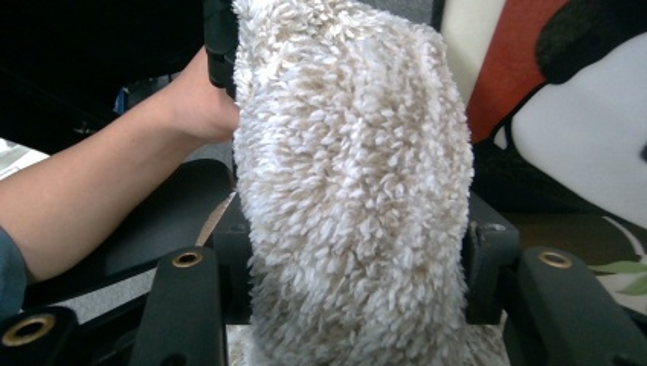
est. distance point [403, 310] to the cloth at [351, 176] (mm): 29
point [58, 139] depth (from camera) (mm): 1070
